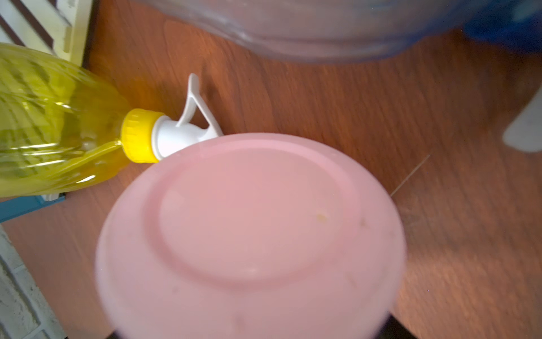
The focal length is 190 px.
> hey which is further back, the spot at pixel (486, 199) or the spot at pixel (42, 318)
The spot at pixel (42, 318)
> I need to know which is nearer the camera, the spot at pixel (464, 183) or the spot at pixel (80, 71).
The spot at pixel (464, 183)
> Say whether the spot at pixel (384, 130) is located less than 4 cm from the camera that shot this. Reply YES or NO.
NO
